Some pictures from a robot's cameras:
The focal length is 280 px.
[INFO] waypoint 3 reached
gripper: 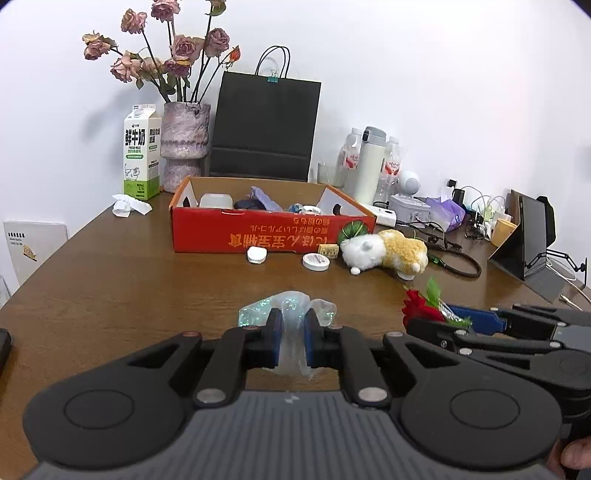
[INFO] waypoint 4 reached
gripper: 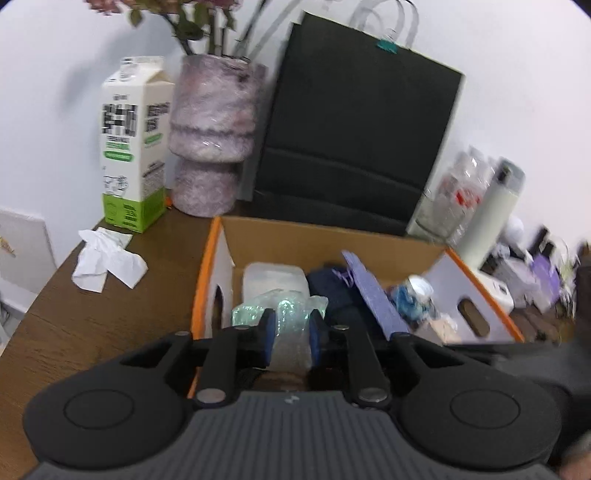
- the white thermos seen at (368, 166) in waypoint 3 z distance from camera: 67.4cm
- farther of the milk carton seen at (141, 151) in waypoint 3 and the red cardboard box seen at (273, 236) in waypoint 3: the milk carton
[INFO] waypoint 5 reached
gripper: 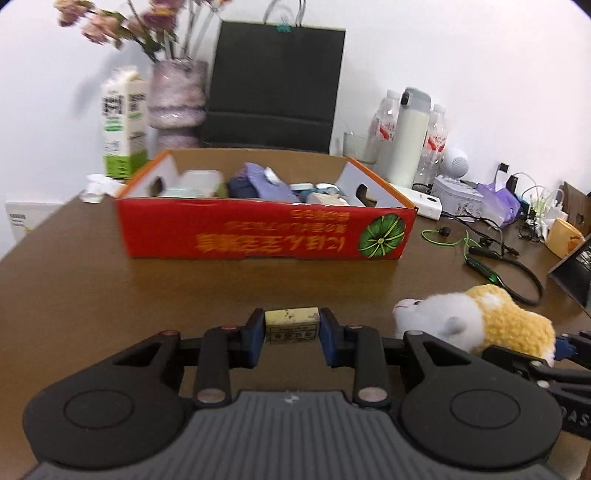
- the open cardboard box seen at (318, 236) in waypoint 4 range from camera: 31.8cm
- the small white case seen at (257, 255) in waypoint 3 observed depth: 39.6cm
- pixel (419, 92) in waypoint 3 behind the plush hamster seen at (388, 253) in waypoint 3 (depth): 31.8cm
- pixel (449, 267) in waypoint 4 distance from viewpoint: 34.9cm
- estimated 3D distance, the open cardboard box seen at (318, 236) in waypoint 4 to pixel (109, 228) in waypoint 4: 28.8cm
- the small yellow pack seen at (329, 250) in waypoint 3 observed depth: 43.5cm
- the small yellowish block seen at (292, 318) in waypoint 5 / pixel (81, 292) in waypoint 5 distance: 22.1cm
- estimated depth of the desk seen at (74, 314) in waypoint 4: 20.5cm
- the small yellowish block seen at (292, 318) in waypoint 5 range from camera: 13.1cm
